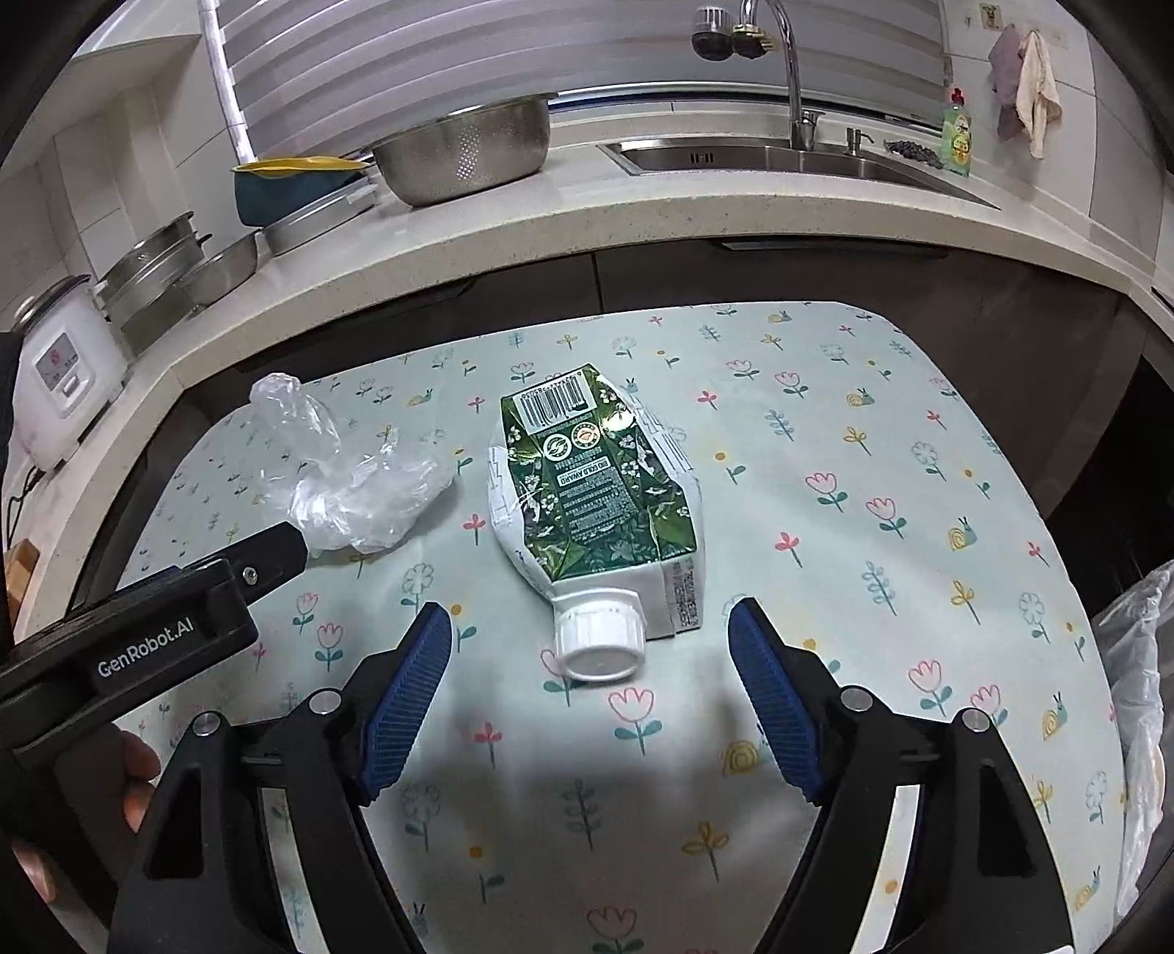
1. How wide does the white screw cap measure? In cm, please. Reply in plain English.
The white screw cap has a width of 2.7 centimeters.
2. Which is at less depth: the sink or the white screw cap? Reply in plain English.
In this photo, of the sink and the white screw cap, the one closer to the camera is the white screw cap.
